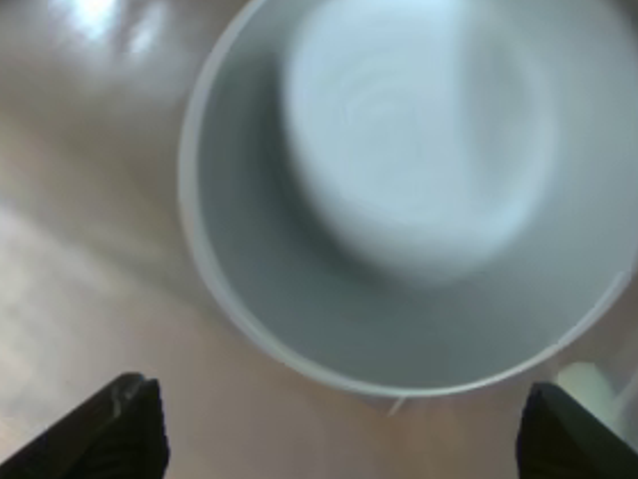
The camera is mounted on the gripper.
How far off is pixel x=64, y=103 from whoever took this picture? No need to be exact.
0.24 m
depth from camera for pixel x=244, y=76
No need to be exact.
0.21 m
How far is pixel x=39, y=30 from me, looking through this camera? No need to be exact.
0.23 m
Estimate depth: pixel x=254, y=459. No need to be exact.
0.28 m
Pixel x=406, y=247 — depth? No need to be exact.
0.24 m
